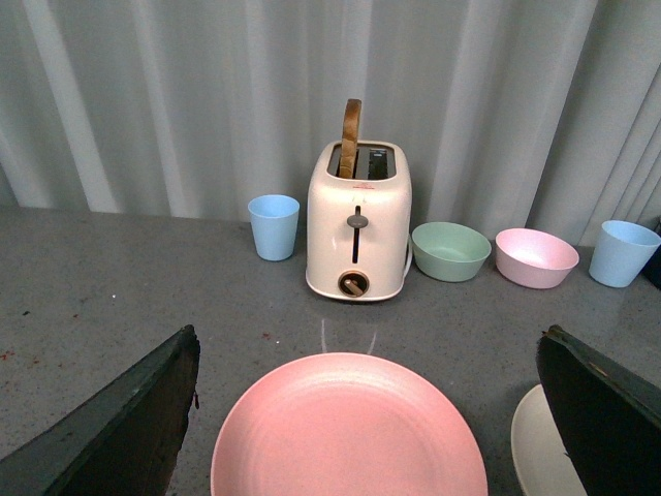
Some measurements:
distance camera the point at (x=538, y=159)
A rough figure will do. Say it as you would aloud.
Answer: six hundred thirty millimetres
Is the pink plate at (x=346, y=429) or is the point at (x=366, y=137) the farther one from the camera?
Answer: the point at (x=366, y=137)
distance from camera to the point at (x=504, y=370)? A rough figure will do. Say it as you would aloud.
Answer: four hundred sixty-four millimetres
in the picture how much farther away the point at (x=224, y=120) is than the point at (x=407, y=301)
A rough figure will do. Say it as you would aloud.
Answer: one hundred eleven millimetres
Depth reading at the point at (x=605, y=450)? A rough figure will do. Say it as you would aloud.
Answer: seventy-eight millimetres
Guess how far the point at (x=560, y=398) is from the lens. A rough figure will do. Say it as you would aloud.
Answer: ninety millimetres
